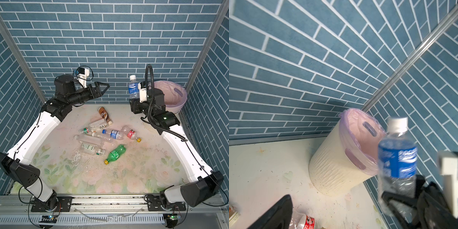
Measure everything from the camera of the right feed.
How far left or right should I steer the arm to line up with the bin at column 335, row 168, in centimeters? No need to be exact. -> Best guess: 7 centimeters left.
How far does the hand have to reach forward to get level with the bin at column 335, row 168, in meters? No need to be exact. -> Roughly 0.29 meters ahead of the tips.
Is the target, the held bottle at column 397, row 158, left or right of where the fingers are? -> I'd say right.
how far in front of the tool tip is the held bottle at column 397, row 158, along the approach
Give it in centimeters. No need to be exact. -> Approximately 10 centimeters.
